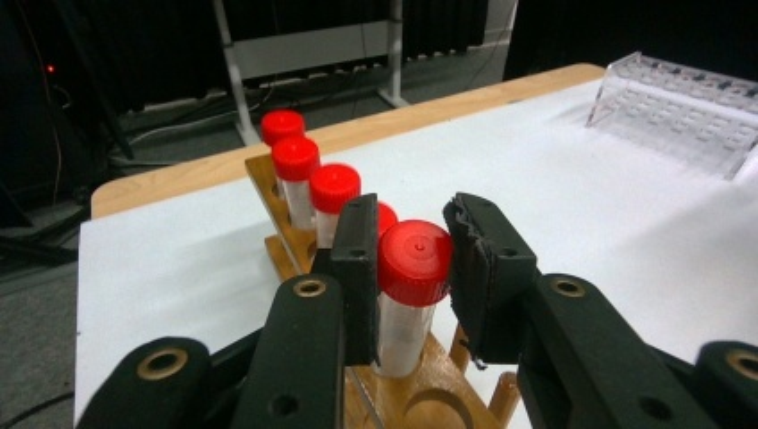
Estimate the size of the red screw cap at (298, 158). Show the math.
Actual size ≈ 1.9 cm
Opposite edges: (274, 162), (319, 156)
Size in pixels = √((319 - 274)² + (162 - 156)²) = 45 px
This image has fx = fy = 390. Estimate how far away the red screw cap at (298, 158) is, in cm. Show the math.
Depth = focal length · actual size / size in pixels = 390 · 1.9 / 45 = 16.5 cm
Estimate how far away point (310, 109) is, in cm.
192.5
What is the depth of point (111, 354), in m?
0.240
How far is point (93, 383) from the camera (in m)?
0.226
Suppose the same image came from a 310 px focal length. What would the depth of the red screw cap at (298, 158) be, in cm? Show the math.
Depth = focal length · actual size / size in pixels = 310 · 1.9 / 45 = 13.1 cm
